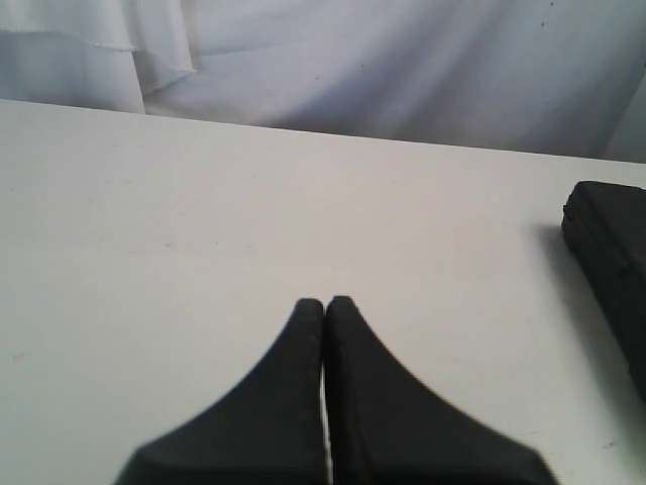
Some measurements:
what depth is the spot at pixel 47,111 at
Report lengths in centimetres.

Around 68.6cm

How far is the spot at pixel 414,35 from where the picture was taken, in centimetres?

Around 79.8cm

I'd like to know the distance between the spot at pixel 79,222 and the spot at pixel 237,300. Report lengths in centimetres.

Around 18.8cm

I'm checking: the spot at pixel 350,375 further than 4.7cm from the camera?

Yep

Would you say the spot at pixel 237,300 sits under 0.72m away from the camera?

Yep

